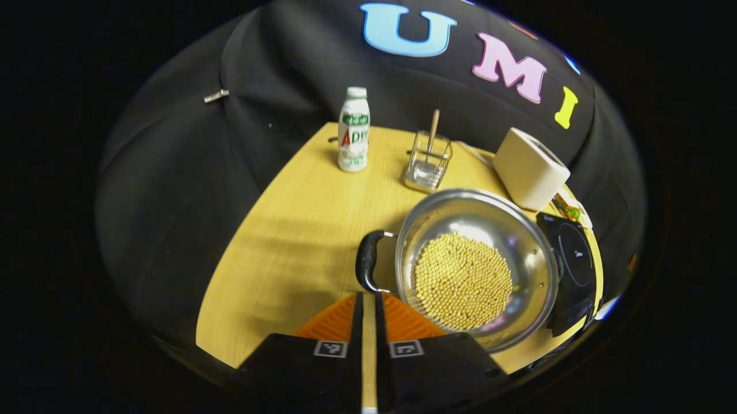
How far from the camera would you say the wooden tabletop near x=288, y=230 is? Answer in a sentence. Along the camera's viewing axis, the wooden tabletop near x=288, y=230 is 267 mm out.
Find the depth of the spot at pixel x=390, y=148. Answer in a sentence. From the viewpoint of this photo, the spot at pixel x=390, y=148 is 479 mm away.
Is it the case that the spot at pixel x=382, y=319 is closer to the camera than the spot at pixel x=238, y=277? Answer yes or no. Yes.
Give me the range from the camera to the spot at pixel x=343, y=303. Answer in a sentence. From the lens, the spot at pixel x=343, y=303 is about 118 mm away.
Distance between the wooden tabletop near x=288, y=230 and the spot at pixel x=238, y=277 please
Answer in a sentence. A straight line from the wooden tabletop near x=288, y=230 to the spot at pixel x=238, y=277 would be 118 mm long.
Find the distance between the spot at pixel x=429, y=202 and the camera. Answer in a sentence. Looking through the camera, the spot at pixel x=429, y=202 is about 249 mm away.
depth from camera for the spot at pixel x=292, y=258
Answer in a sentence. Relative to the camera, the spot at pixel x=292, y=258 sits at a depth of 236 mm.
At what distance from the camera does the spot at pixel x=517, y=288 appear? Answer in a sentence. From the viewpoint of this photo, the spot at pixel x=517, y=288 is 212 mm away.
